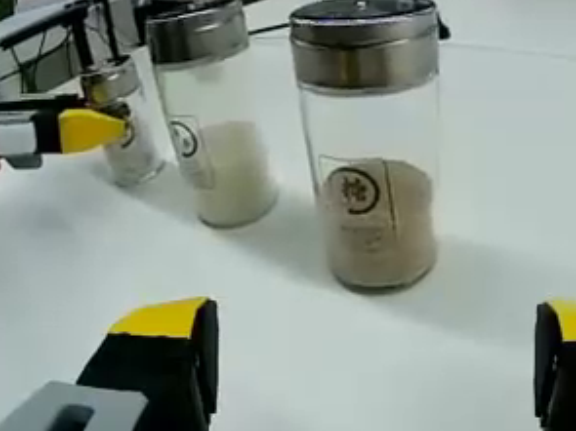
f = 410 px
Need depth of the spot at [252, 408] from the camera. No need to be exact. Roughly 150 millimeters.
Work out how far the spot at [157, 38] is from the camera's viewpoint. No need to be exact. Roughly 182 millimeters.
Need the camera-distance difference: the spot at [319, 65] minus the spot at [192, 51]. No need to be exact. Roughly -55 millimeters.
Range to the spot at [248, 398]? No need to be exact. Roughly 154 millimeters.
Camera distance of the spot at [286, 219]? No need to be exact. Roughly 240 millimeters.
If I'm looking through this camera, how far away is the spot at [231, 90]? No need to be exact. Roughly 199 millimeters.
